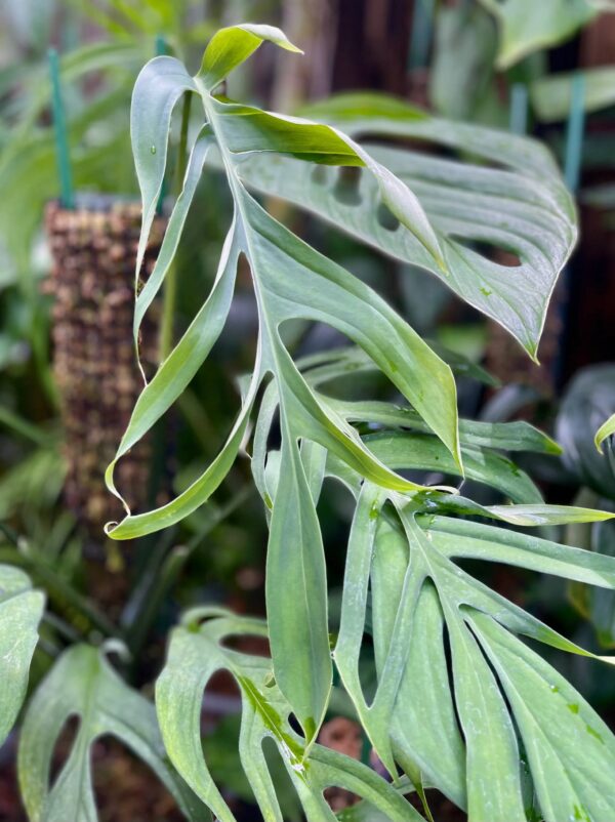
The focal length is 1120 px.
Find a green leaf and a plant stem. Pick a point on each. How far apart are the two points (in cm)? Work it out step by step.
Green leaf: at (446, 202), depth: about 78.9 cm
Plant stem: at (172, 269), depth: about 78.6 cm
Gap in the image plane: about 19.8 cm
Depth gap = 78.9 - 78.6 = 0.3 cm
Straight-line distance = sqrt(gap in the image plane^2 + depth gap^2) = sqrt(19.8^2 + 0.3^2) = 19.8 cm
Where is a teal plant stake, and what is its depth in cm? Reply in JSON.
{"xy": [59, 134], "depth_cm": 85.6}
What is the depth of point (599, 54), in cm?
117.8
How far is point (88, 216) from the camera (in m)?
0.833
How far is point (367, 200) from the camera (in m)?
0.787
